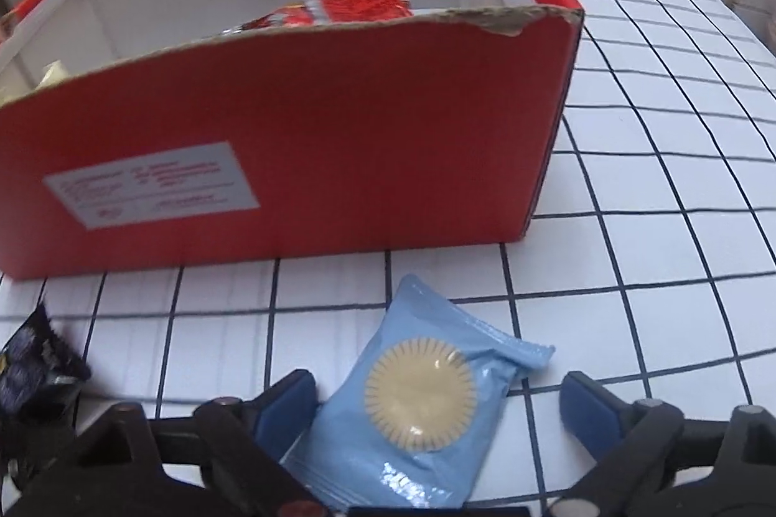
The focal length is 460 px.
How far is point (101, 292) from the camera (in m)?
0.179
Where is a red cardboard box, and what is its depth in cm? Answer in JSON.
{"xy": [185, 144], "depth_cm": 12.0}
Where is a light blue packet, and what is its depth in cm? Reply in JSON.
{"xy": [344, 461], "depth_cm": 12.9}
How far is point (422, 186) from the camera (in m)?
0.155
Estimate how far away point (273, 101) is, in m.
0.112
